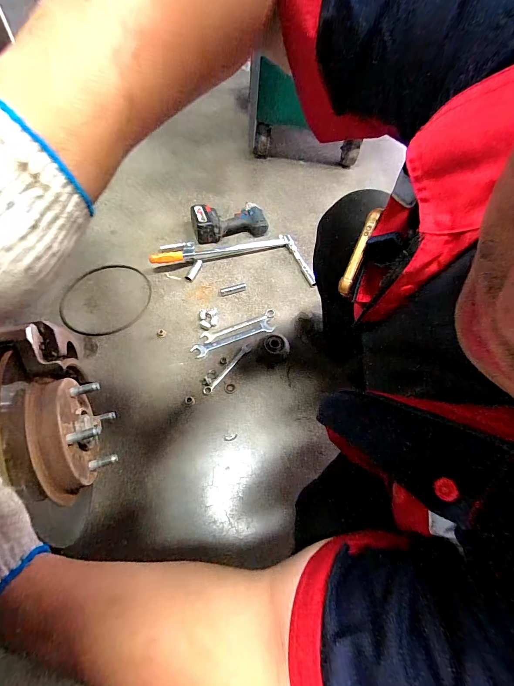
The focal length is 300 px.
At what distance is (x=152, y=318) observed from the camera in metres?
0.864

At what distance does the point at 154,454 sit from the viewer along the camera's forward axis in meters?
0.694

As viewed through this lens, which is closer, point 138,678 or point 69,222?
point 69,222

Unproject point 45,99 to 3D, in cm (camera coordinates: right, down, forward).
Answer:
(-9.8, -11.3, 13.9)

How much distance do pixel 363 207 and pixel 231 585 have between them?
0.544m

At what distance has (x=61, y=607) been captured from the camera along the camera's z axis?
0.702ft

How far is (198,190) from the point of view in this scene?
3.654 ft

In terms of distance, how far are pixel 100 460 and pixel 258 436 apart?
0.400 metres

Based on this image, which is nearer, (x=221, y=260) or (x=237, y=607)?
(x=237, y=607)

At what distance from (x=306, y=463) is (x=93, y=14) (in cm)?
73.2

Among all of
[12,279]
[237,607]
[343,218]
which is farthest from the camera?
[343,218]

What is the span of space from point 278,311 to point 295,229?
36.8 centimetres

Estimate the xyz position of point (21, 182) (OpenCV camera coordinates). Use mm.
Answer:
(-107, -73, 137)

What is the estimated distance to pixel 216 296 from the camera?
0.915 meters

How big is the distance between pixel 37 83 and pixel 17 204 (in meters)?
0.057

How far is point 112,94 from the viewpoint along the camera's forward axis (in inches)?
5.85

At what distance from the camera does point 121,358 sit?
2.639 feet

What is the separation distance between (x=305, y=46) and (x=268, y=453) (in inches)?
26.96

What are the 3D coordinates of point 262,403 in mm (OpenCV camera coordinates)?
(14, 156, 773)

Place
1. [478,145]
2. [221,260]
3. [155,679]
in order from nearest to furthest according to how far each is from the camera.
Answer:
1. [478,145]
2. [155,679]
3. [221,260]

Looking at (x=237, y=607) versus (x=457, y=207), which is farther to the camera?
(x=237, y=607)

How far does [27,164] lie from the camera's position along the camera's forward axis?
0.450 feet

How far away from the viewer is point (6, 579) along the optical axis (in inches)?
8.20
